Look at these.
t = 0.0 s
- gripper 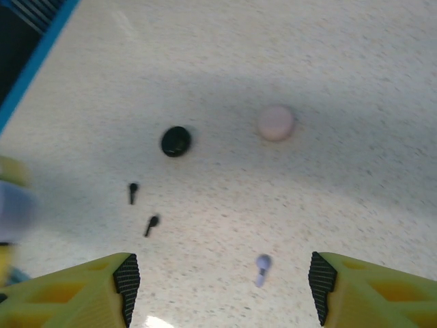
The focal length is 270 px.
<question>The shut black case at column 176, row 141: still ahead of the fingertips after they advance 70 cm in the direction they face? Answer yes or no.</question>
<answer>No</answer>
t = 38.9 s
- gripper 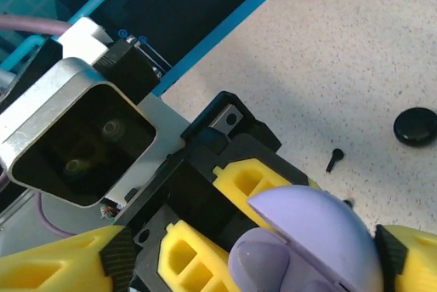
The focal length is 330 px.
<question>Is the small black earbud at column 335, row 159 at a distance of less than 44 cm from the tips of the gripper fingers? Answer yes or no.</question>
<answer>Yes</answer>
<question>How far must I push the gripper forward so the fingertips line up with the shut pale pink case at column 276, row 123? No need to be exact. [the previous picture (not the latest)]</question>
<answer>~27 cm</answer>
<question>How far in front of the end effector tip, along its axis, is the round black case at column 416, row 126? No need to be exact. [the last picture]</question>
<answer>~26 cm</answer>
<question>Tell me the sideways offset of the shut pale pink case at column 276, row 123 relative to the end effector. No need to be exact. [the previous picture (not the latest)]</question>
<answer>7 cm to the right</answer>
